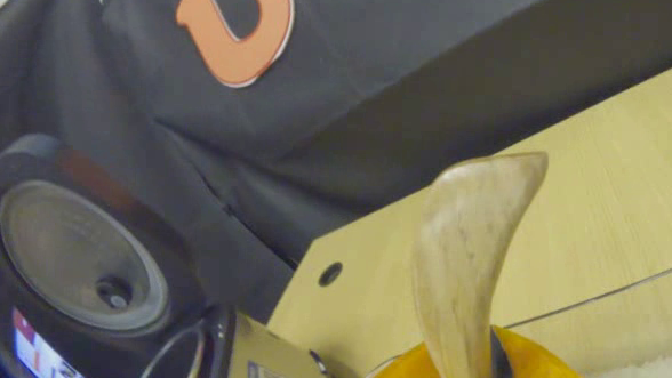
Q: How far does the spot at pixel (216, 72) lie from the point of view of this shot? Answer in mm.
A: 775
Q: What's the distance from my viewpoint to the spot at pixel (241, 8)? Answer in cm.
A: 64.2
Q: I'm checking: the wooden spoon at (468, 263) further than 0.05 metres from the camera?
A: yep
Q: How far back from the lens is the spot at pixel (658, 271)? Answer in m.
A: 0.195
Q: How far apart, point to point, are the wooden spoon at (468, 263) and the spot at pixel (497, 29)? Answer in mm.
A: 494
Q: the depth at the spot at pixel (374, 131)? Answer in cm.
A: 67.6
